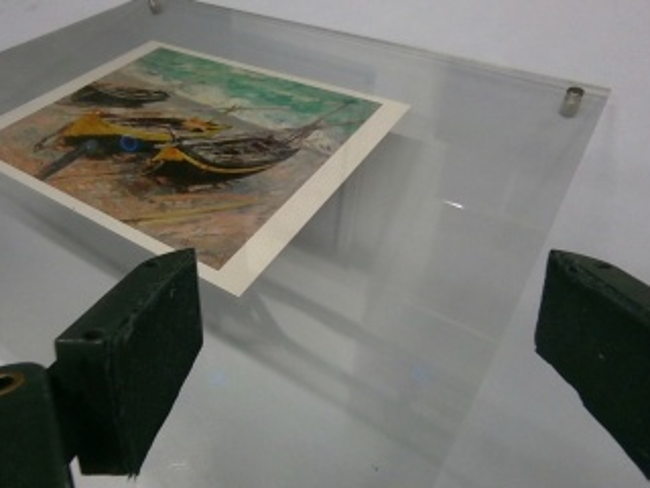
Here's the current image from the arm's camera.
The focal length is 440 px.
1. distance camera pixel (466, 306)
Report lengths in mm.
176 mm
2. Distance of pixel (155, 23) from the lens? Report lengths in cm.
33.3 cm
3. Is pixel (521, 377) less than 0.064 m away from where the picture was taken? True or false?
false
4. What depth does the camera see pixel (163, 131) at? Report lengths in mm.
206 mm
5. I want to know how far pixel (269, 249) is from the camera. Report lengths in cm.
15.2 cm
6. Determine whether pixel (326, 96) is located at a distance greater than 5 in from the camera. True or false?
true
